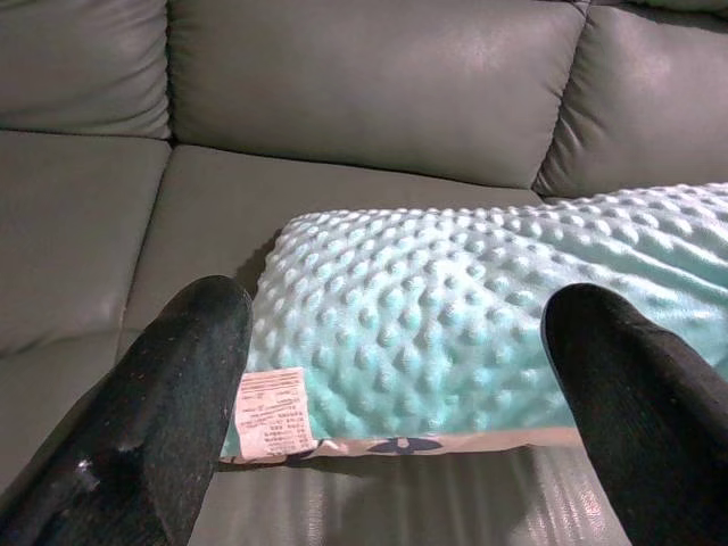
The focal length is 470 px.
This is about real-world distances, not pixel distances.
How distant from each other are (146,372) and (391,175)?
617 millimetres

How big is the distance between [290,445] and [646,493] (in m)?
0.241

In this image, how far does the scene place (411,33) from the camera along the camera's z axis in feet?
1.944

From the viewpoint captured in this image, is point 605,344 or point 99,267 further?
point 99,267

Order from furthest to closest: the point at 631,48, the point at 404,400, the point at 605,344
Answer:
1. the point at 631,48
2. the point at 404,400
3. the point at 605,344

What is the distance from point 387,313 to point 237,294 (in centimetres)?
22.1

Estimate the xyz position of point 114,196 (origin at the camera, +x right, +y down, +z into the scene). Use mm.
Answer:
(-280, -86, 507)

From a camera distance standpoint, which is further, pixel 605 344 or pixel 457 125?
pixel 457 125

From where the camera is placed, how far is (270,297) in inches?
13.67

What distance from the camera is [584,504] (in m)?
0.396

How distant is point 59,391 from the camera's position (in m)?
0.356

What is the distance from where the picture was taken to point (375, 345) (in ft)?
0.996

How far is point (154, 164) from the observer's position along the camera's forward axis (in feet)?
1.862

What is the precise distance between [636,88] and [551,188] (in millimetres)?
185

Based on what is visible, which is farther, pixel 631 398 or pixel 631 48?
pixel 631 48

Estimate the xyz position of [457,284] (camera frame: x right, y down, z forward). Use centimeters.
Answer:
(6.0, 0.7, 32.1)

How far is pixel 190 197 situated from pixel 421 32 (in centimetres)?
35.7

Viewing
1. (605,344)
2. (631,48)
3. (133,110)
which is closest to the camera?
(605,344)

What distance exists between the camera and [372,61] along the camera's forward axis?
0.590 meters

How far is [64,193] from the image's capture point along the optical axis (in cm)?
48.8

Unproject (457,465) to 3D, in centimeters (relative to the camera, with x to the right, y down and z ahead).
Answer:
(7.4, 16.1, 39.3)

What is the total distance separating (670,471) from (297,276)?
0.307 m

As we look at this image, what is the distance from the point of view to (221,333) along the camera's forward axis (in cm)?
8.5
